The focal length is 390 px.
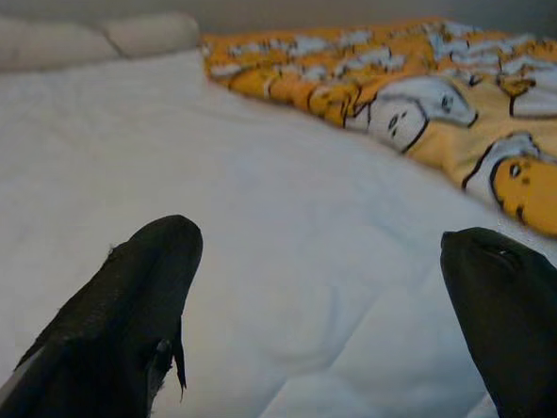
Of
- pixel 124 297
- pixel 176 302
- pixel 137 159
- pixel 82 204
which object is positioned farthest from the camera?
pixel 137 159

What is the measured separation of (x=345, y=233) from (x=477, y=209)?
15.0cm

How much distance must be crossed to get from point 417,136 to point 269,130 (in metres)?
0.249

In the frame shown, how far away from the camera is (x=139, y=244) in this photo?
8.2cm

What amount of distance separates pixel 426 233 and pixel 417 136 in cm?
16.3

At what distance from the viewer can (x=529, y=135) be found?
1.653 feet

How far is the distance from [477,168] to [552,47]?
69.5cm

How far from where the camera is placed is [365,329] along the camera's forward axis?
0.325m

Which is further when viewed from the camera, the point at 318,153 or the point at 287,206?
the point at 318,153

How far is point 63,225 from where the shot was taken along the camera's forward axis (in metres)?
0.469

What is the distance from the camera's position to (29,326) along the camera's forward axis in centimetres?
34.5

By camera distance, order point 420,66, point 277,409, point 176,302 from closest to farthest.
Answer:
point 176,302
point 277,409
point 420,66

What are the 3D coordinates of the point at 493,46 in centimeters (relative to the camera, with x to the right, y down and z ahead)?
(53.1, -40.3, 94.1)

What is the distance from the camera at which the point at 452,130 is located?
49.6 centimetres

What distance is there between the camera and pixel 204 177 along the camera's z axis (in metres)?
0.537

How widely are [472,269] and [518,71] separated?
867 mm

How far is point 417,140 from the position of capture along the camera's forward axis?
0.505m

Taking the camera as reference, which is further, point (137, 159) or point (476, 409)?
point (137, 159)

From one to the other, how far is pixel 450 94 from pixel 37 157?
0.649 meters

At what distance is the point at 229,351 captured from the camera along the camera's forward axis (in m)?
0.319

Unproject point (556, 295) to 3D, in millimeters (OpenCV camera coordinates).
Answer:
(48, 15, 65)

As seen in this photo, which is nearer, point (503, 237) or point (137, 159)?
point (503, 237)

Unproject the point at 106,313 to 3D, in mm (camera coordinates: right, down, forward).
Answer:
(-27, 17, 62)
